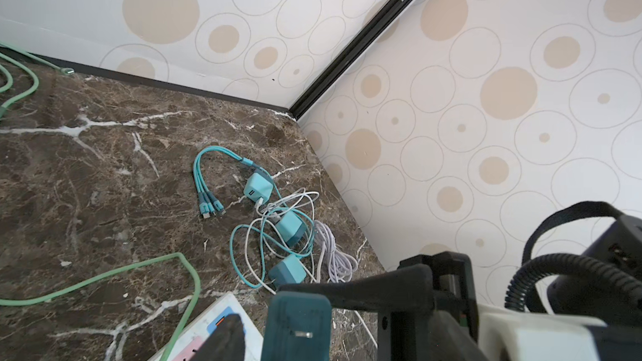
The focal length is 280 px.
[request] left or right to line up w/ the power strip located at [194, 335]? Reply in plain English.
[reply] The power strip located at [194, 335] lies to the gripper's left.
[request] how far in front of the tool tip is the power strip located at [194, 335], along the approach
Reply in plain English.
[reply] Only counting the approach direction, the power strip located at [194, 335] is forward of the fingertip plane by 113 millimeters.
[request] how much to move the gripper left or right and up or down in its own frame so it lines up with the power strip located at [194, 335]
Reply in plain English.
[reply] To center the power strip located at [194, 335] on the tool axis, the gripper moves 137 millimeters to the left and 171 millimeters down.
